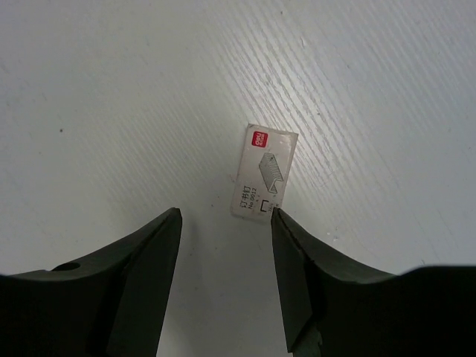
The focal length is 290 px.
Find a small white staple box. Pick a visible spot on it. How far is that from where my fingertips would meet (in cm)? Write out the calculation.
Where the fingertips would meet: pixel (225, 215), depth ≈ 14.9 cm
Small white staple box: pixel (263, 172), depth ≈ 17.1 cm
Forward = object depth − fingertip depth = 17.1 − 14.9 = 2.2 cm
Right of the fingertips ≈ 2.1 cm
Down from the fingertips ≈ -2.3 cm
Distance = √(forward² + right² + down²) = √(2.2² + 2.1² + (-2.3)²) = 3.8 cm
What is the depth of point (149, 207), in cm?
19.4
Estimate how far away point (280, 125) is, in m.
0.183
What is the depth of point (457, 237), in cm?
18.1
